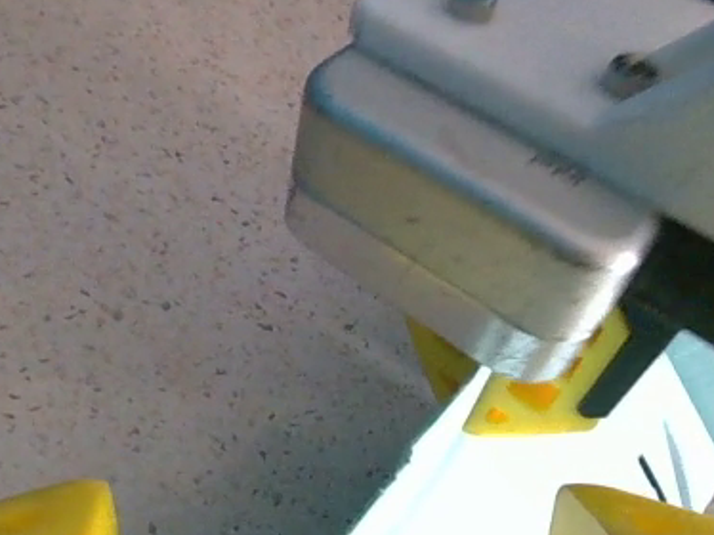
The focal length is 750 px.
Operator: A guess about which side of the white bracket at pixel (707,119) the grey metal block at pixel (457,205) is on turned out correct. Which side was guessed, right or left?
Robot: Left.
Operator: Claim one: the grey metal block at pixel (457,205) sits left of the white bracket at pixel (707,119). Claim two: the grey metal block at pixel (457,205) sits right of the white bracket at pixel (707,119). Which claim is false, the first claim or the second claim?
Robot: The second claim.
